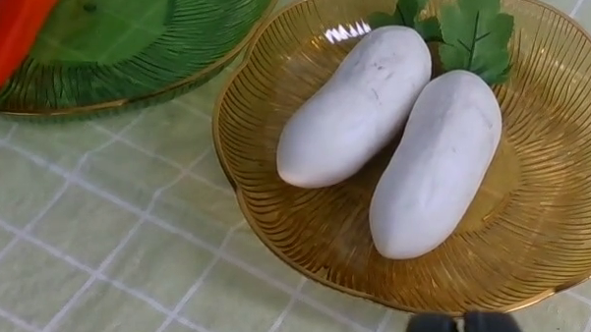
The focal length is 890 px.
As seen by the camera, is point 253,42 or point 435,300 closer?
point 435,300

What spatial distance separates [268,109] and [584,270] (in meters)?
0.21

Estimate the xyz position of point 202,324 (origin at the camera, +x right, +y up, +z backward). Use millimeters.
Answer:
(-47, -81, -470)

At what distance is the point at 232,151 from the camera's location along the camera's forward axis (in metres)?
0.50

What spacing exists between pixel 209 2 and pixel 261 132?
0.12 m

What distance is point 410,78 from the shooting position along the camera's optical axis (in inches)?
19.89

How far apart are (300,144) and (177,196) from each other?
3.07 inches

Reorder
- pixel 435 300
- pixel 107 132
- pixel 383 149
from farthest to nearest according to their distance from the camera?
pixel 107 132
pixel 383 149
pixel 435 300

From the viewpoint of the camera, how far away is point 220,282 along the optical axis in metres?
0.48

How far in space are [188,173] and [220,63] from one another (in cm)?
6.6

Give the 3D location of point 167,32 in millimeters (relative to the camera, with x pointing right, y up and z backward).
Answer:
(-81, 86, -592)

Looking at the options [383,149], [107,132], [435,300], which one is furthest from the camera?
[107,132]

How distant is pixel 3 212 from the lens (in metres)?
0.51

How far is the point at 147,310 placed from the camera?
0.47 m

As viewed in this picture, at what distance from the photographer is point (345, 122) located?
0.48 meters

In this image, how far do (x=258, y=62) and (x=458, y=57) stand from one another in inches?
4.72

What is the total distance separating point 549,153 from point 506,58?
65mm

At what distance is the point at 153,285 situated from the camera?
0.48 m

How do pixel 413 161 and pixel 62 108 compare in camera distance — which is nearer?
pixel 413 161

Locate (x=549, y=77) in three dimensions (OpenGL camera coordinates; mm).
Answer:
(159, 56, -545)

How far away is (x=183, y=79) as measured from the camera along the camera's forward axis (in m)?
0.52

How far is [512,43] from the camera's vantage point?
552mm

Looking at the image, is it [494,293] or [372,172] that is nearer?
[494,293]
